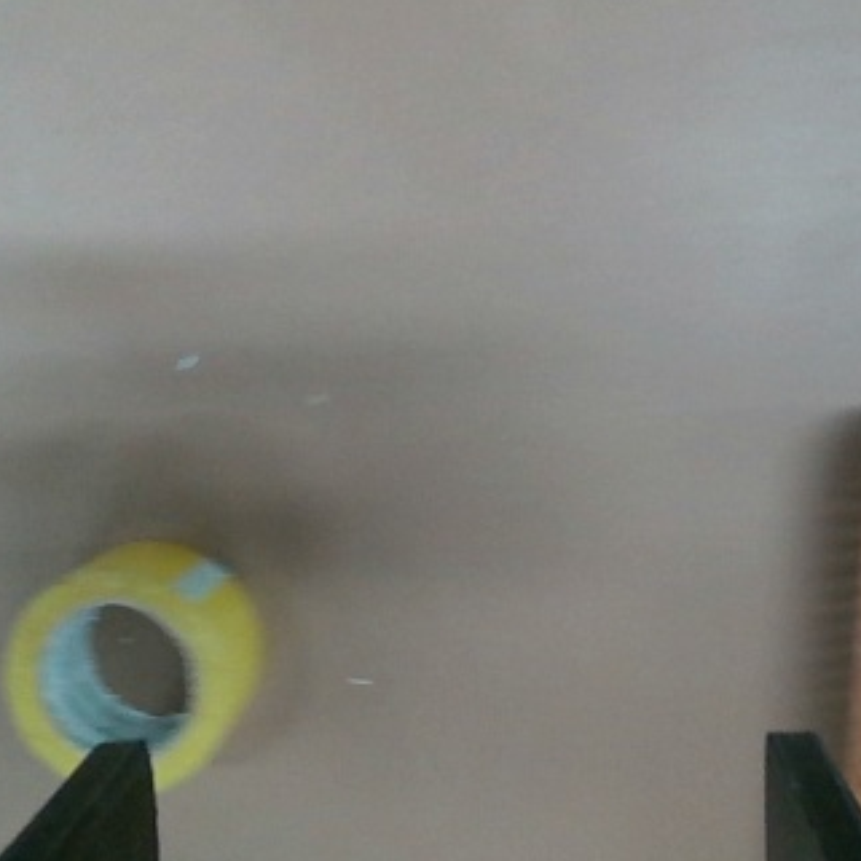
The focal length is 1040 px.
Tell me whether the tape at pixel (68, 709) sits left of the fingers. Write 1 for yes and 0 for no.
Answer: 1
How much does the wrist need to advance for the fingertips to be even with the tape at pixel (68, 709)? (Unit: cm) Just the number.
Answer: 31
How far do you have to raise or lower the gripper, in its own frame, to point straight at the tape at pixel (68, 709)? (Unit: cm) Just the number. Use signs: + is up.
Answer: -13
